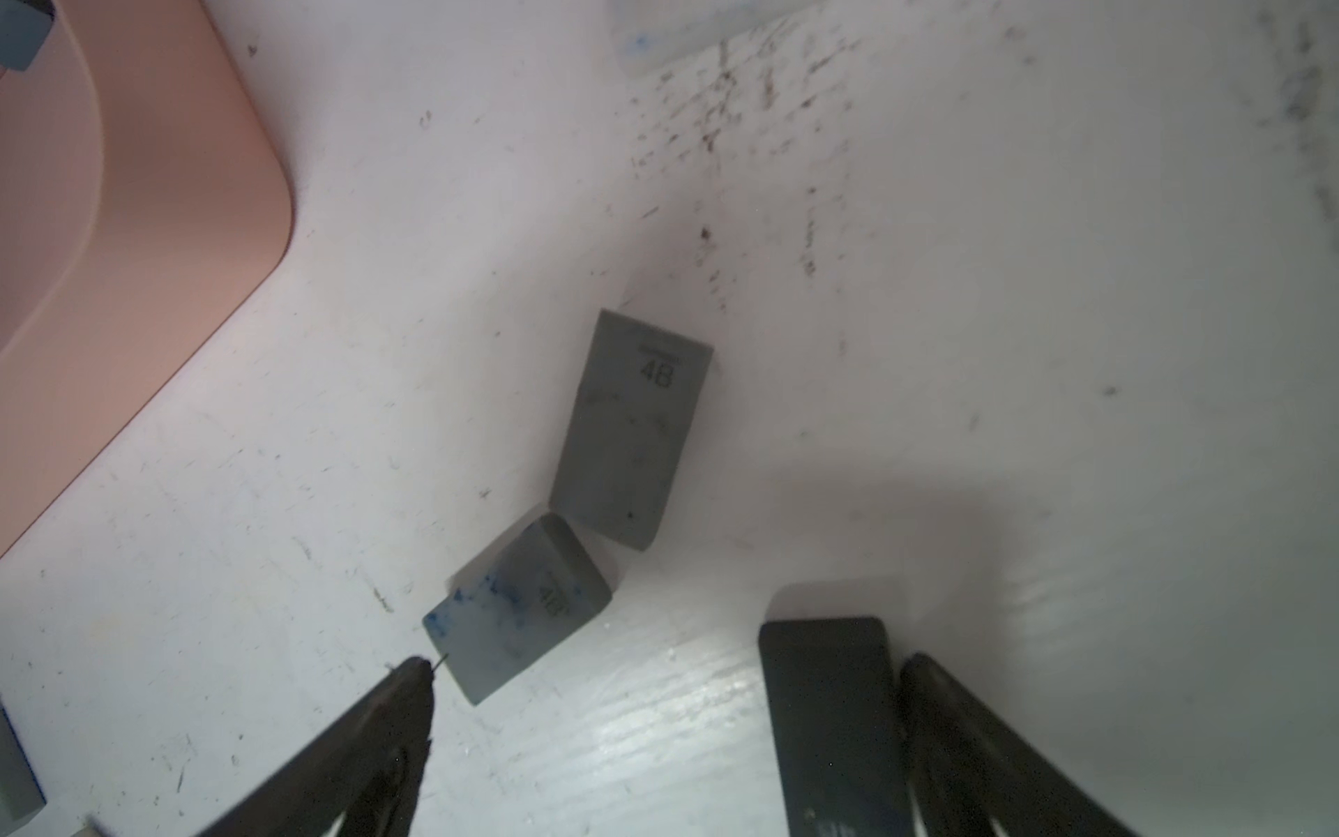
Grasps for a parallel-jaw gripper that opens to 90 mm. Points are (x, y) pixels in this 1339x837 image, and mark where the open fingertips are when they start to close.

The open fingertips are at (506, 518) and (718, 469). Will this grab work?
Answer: No

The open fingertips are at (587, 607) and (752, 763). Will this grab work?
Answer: No

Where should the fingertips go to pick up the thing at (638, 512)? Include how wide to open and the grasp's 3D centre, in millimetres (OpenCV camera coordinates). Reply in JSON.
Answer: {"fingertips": [[466, 460], [677, 677]], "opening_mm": 72, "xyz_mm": [-24, 34, 116]}

